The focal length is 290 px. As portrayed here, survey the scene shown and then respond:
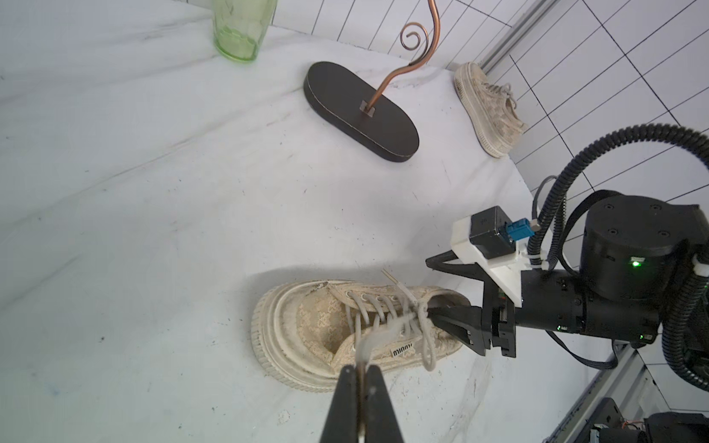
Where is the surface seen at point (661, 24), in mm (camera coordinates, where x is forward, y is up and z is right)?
(535, 350, 580)

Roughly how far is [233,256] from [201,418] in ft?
0.427

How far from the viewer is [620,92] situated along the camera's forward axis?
1.943ft

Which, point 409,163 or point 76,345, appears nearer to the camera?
point 76,345

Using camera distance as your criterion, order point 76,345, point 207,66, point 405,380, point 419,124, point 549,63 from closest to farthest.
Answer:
point 76,345, point 405,380, point 207,66, point 419,124, point 549,63

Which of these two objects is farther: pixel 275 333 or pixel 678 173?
pixel 678 173

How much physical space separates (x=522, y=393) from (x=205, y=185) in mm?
499

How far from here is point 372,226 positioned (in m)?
0.406

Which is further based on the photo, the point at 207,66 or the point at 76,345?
the point at 207,66

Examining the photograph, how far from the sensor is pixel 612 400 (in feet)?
1.648

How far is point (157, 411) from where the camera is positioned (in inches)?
8.81

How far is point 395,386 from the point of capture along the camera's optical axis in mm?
330

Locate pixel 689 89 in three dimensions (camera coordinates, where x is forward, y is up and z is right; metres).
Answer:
(0.517, 0.227, 0.608)

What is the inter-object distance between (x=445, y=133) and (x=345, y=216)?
343mm

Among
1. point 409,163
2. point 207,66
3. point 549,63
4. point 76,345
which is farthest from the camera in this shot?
point 549,63

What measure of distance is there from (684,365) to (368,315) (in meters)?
0.248

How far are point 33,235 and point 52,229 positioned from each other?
0.036 ft

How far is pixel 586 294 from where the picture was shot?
0.258 m

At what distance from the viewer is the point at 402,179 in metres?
0.478

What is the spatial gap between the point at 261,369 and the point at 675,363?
13.18 inches

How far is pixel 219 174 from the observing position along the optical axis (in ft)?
1.060

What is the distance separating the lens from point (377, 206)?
0.425m

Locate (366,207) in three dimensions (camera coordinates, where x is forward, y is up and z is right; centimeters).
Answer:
(41.3, 1.9, 1.7)
